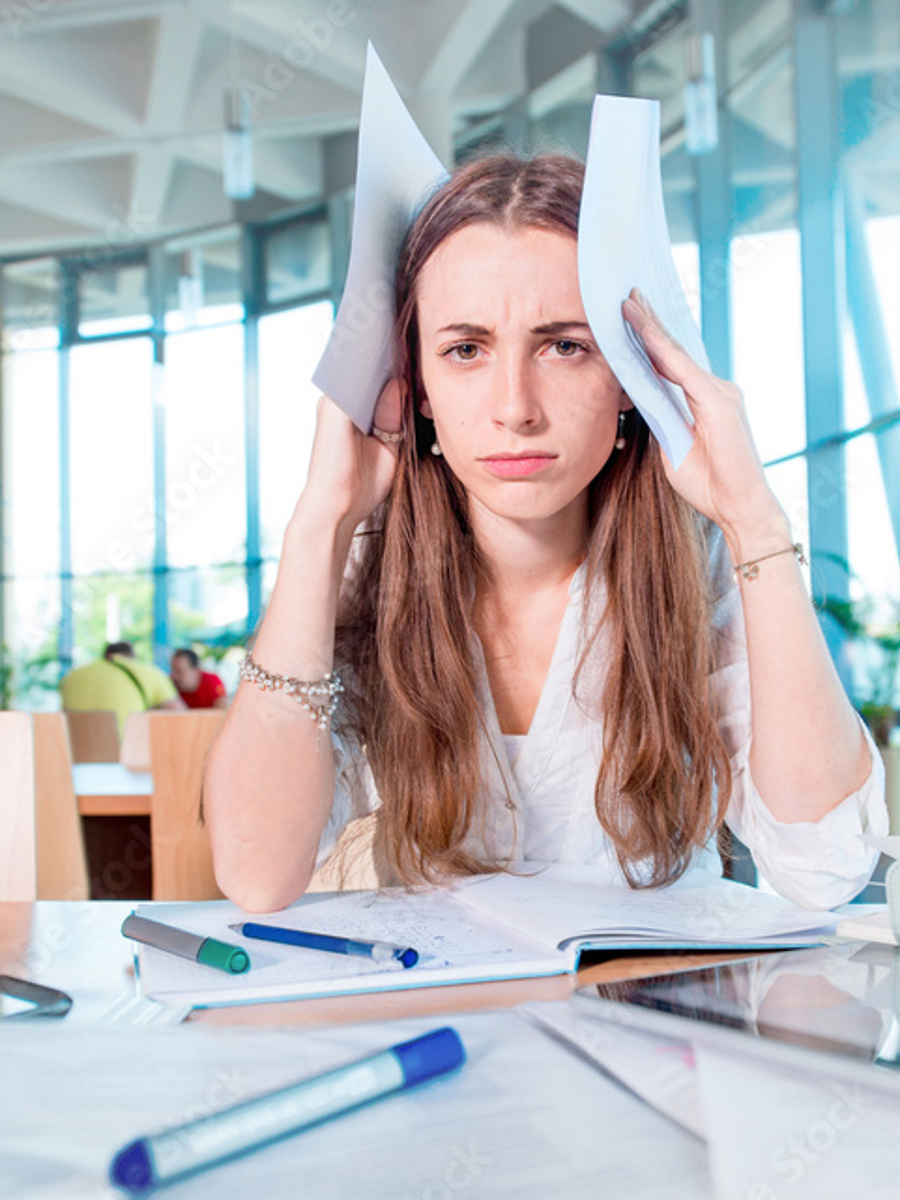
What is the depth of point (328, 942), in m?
0.835
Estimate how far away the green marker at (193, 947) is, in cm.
83.3
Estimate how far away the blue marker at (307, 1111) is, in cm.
46.7
